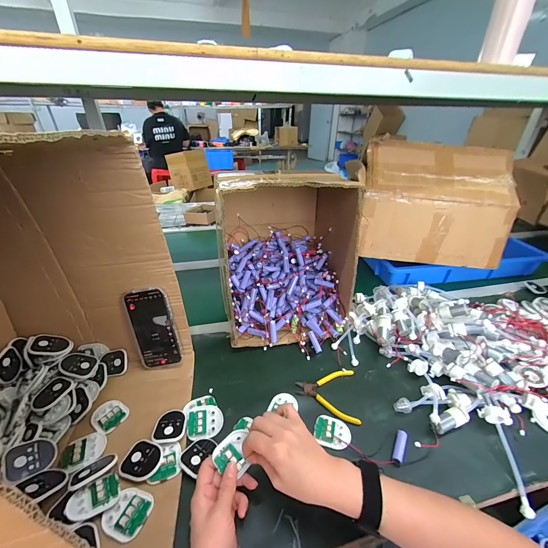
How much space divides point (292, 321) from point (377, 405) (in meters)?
0.244

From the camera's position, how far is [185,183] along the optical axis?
7.214 ft

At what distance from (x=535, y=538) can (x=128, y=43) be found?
1.345 m

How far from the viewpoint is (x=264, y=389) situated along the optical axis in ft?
1.694

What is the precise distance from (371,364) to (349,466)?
0.895 ft

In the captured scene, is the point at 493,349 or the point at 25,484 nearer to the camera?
the point at 25,484

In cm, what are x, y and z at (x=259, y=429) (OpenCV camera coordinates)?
(-1.9, 20.3, 34.5)

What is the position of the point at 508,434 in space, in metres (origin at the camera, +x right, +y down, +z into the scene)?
(0.384, 0.263, 0.434)

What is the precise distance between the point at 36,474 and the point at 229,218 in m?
0.571

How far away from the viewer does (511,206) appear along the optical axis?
0.659 metres

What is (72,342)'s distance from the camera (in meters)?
0.513

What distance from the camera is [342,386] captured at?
51.7 cm

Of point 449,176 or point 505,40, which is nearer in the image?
point 505,40

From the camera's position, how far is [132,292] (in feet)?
1.614

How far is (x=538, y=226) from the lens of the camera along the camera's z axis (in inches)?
42.13

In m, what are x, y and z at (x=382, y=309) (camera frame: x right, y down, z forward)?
(0.257, 0.084, 0.629)

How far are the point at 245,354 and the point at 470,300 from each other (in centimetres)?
62.7

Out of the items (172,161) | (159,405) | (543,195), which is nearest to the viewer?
(159,405)

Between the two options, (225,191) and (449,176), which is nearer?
(225,191)

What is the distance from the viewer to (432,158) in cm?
69.1

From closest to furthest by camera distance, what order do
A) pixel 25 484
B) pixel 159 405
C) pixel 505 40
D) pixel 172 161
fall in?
pixel 25 484 < pixel 159 405 < pixel 505 40 < pixel 172 161

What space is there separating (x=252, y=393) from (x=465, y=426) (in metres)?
0.369

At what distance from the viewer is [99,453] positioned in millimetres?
403
